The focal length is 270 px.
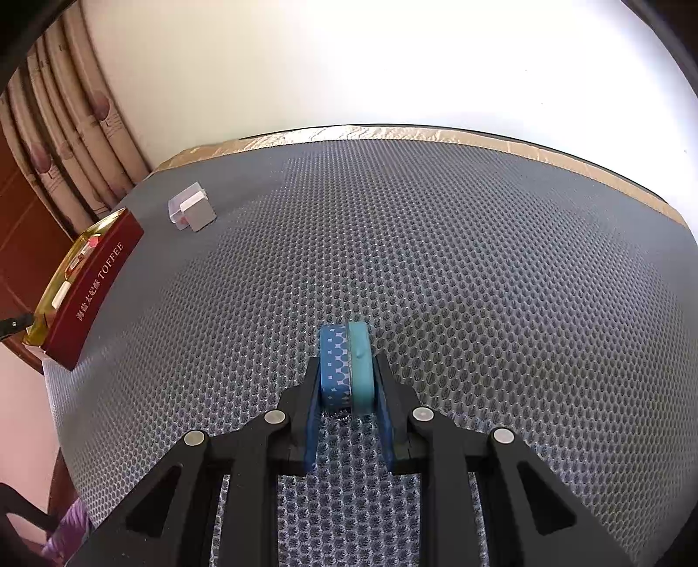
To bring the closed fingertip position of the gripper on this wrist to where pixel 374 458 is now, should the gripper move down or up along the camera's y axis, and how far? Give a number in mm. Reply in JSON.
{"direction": "down", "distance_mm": 40}

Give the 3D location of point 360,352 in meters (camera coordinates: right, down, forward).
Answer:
(0.006, 0.025, 0.107)

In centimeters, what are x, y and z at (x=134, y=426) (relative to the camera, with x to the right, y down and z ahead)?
(-14.7, 9.5, 12.3)

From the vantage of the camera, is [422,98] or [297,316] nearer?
[297,316]

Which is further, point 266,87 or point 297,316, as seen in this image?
point 266,87

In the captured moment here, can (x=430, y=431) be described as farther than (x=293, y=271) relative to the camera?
No

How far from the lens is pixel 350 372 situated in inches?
3.96

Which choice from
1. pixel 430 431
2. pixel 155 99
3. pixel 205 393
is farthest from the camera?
pixel 155 99

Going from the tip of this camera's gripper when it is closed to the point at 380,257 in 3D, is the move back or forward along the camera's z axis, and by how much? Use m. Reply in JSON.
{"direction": "forward", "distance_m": 0.044}

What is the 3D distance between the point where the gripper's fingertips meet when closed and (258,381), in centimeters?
5.1

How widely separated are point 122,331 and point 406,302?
9.71 inches

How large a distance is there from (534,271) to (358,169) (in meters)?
0.192

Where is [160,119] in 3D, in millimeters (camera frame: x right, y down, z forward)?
(-527, -486, 507)

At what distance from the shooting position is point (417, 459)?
2.42 inches

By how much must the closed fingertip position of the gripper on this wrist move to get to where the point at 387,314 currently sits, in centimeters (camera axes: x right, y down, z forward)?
(2.2, -2.3, 1.8)

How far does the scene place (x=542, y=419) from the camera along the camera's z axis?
0.303ft

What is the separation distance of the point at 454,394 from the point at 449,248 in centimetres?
9.6

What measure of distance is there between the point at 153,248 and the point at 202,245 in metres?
0.098

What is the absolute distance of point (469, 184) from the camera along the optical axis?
0.210 m

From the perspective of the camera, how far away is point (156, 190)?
405 millimetres

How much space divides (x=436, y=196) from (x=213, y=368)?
20.9 cm

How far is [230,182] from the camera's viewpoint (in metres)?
0.308

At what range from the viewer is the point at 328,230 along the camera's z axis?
0.201m

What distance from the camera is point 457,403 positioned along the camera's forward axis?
0.109 m

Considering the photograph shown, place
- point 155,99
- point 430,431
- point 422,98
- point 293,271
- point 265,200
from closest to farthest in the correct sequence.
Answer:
point 430,431, point 293,271, point 265,200, point 422,98, point 155,99

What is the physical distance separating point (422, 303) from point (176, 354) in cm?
16.5

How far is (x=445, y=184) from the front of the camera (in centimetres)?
21.4
